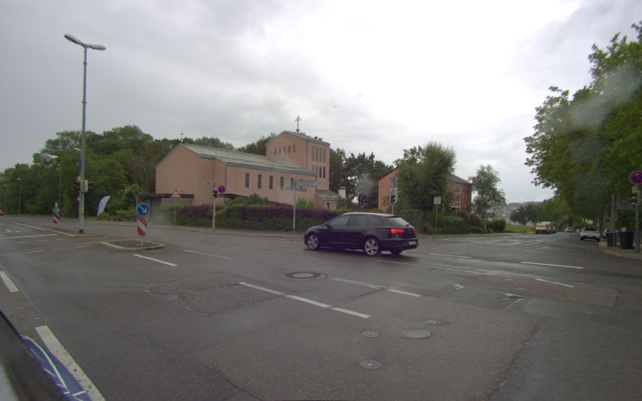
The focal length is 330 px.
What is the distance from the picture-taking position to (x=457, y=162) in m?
30.8

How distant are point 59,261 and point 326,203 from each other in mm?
56319

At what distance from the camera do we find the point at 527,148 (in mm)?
23926

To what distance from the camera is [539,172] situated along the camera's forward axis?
23646 mm

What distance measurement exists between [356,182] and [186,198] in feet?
123

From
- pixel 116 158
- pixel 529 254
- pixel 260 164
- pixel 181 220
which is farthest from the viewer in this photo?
pixel 116 158

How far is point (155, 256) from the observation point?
1048 cm

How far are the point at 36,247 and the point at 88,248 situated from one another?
10.0ft

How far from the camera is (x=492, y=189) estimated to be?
158 feet

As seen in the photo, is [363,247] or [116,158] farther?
[116,158]

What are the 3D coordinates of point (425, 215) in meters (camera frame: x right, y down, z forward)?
(10.79, 1.57, 32.76)

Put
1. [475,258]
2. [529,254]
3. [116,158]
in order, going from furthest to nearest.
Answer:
1. [116,158]
2. [529,254]
3. [475,258]

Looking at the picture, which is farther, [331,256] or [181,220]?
[181,220]

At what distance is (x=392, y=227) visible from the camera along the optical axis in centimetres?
1051

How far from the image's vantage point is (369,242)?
436 inches

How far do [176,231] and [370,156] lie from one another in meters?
54.6

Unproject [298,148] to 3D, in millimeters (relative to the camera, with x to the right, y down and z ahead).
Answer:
(-3623, -10172, 68874)

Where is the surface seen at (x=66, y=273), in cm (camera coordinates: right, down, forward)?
(-601, 173, 804)

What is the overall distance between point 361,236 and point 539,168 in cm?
1665

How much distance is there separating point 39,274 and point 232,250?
5.90 meters

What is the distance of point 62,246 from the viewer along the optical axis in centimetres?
1431

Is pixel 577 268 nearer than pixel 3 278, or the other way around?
pixel 3 278

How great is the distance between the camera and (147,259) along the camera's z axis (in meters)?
9.71
